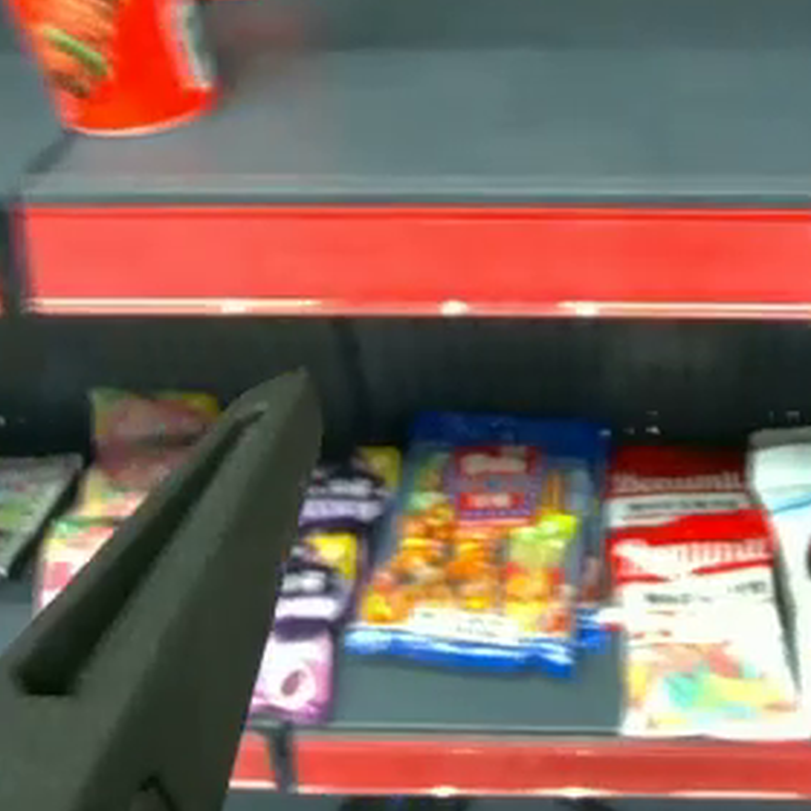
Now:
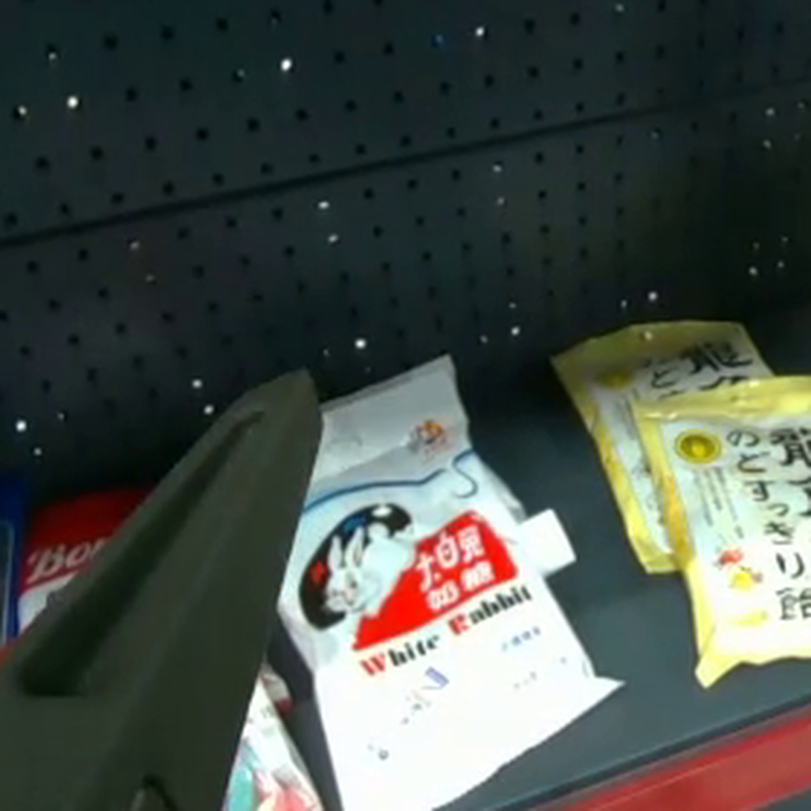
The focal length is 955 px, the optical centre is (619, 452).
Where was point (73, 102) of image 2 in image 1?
hidden
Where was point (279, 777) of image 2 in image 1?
[773, 665]
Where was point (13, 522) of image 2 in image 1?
[603, 451]
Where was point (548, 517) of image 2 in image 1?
out of view
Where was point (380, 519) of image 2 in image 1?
out of view
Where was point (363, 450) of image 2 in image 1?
out of view
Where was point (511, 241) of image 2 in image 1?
out of view
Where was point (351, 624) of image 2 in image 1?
out of view
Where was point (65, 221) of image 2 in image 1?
hidden
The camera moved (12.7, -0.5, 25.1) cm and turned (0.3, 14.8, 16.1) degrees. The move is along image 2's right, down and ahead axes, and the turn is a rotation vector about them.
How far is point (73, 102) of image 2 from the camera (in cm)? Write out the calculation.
In image 1: hidden, so can't triangulate
Estimated depth ≈ 44.6 cm
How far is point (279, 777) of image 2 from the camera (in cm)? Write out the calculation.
In image 1: (773, 665)
Lens distortion: small
Without the rotation = (773, 665) rotated by (-0.3, -14.8, -16.1) degrees = (581, 651)
Shift in x = 581 − 279 = 302 px
Pixels from centre = 581 − 619 = -38 px
Depth = (focal length × move right − pixels from centre × move ahead) ÷ shift = (955 × 12.7 − (-38) × 25.1) ÷ 302 = (12128.5 − (-953.8)) ÷ 302 = 13082.3 ÷ 302 = 43.3 cm
